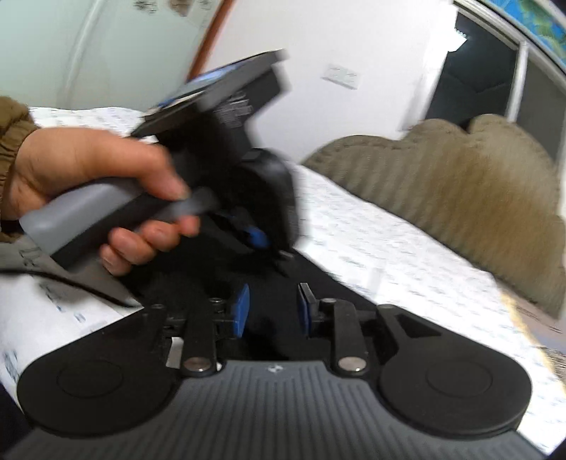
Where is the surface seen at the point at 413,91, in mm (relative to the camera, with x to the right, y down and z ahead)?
(677, -649, 1044)

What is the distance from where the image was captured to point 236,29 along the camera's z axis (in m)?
1.19

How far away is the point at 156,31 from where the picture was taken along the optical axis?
3.024ft

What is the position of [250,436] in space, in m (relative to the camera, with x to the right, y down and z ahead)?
(-0.004, 0.036, 0.034)

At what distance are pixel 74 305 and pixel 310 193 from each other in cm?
58.2

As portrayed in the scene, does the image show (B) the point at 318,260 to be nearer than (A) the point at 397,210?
Yes

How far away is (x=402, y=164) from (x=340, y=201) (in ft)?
2.01

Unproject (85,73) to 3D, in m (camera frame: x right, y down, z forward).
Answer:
(-0.769, -0.610, 0.728)

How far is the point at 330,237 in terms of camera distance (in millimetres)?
428

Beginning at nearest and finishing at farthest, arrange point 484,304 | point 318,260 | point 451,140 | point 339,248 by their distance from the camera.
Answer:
point 318,260
point 339,248
point 484,304
point 451,140

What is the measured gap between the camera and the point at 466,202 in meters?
1.04

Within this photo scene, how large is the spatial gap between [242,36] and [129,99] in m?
0.70

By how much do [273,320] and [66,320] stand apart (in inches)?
5.74

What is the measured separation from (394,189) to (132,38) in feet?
4.60

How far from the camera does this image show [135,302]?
0.529 feet

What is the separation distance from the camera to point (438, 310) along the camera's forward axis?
334 mm

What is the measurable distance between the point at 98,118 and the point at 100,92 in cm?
57.1

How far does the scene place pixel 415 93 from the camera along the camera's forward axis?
3.437 feet

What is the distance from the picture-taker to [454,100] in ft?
3.36

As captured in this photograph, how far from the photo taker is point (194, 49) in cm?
122.6

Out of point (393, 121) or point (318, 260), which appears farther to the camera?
point (393, 121)

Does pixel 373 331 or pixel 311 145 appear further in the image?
pixel 311 145

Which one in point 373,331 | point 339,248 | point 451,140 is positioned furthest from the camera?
point 451,140
